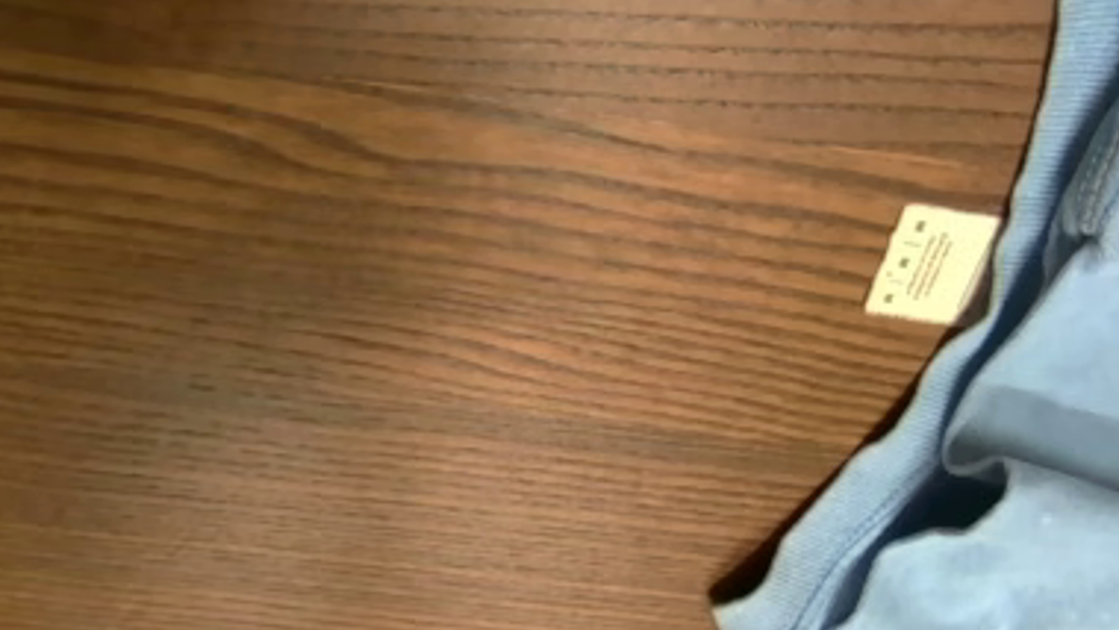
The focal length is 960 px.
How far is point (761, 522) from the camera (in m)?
0.257
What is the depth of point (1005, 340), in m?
0.231
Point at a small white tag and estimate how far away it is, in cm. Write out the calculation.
Pixel: (929, 275)
Endpoints: (912, 319), (952, 211)
Size in pixels = √((952 − 912)² + (319 − 211)²) = 115 px
Actual size ≈ 2.6 cm
Depth = focal length × actual size ÷ size in pixels = 960 × 2.6 ÷ 115 = 21.7 cm
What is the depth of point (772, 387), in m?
0.236
